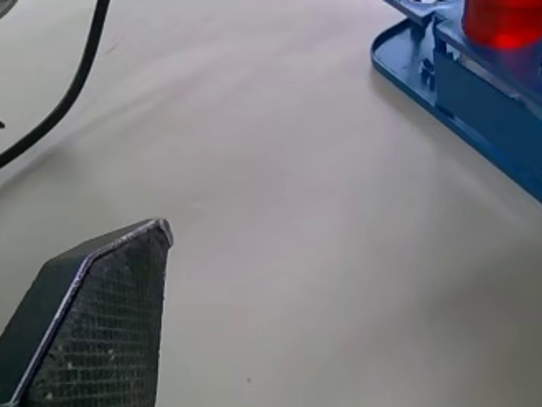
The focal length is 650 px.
Operator: Has the spot at pixel [111, 137] got more than 400 mm of space between it and the camera?
Robot: No.
Operator: Has the spot at pixel [124, 259] got more than 120 mm of space between it and the camera?
Robot: No.
Operator: Has the spot at pixel [506, 379] got more than 300 mm of space between it and the camera?
Robot: No.
Operator: Has the spot at pixel [145, 280] got more than 200 mm of space between it and the camera?
Robot: No.
Operator: Has the spot at pixel [280, 378] got more than 300 mm of space between it and the camera?
Robot: No.
Operator: Has the spot at pixel [84, 360] got more than 30 mm of space between it and the camera?
Robot: Yes.
